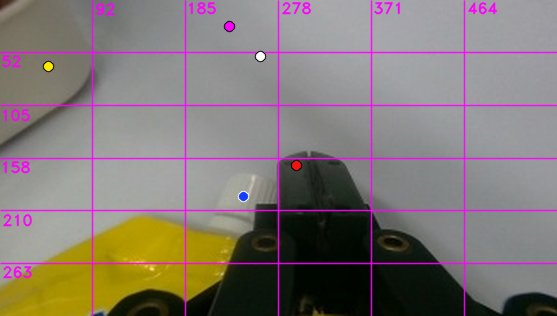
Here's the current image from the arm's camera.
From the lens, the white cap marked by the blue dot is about 9.7 cm away.
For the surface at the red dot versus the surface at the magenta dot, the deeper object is the surface at the magenta dot.
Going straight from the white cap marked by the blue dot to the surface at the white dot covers 9.2 cm.
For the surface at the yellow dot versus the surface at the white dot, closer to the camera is the surface at the yellow dot.
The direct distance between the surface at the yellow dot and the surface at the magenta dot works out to 8.3 cm.
